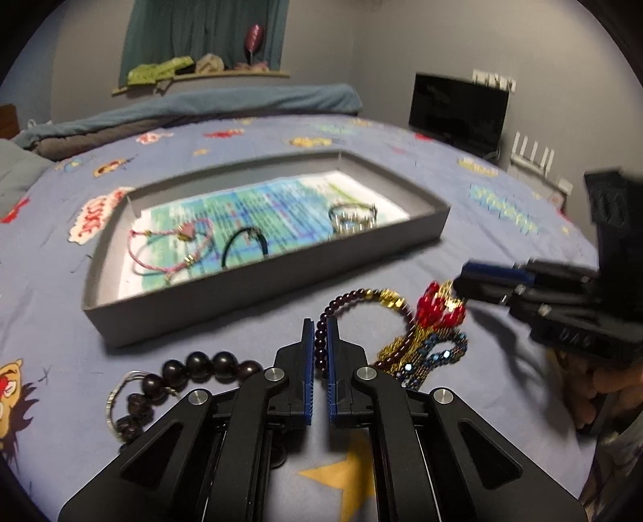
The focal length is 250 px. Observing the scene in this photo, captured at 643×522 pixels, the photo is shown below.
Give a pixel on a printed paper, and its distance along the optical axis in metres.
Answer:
[277,201], 0.260 metres

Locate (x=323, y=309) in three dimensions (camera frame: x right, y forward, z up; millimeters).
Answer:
(1, 150, -27)

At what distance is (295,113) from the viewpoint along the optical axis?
101.0cm

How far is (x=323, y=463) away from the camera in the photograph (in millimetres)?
80

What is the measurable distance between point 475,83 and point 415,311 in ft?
5.41

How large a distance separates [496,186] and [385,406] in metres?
0.56

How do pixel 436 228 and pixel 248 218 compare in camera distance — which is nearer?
pixel 436 228

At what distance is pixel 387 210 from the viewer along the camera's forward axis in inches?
10.16

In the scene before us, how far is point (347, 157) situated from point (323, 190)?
0.07 meters

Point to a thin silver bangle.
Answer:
(111,401)

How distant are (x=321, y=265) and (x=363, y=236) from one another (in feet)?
0.11

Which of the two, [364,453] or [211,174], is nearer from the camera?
[364,453]

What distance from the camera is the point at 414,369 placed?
11.6 centimetres

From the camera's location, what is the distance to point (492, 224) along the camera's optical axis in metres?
0.27

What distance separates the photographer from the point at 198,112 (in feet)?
2.66

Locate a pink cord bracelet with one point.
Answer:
[169, 249]

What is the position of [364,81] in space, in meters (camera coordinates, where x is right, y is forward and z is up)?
(0.416, 1.897, 1.794)

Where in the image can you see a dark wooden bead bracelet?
(200, 367)

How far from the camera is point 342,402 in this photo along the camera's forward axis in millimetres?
68

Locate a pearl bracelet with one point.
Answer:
[351, 218]

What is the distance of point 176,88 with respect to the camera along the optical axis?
55.23 inches

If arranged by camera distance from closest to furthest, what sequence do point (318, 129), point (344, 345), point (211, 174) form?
point (344, 345), point (211, 174), point (318, 129)

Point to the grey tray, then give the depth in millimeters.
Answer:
[257, 296], 145 millimeters
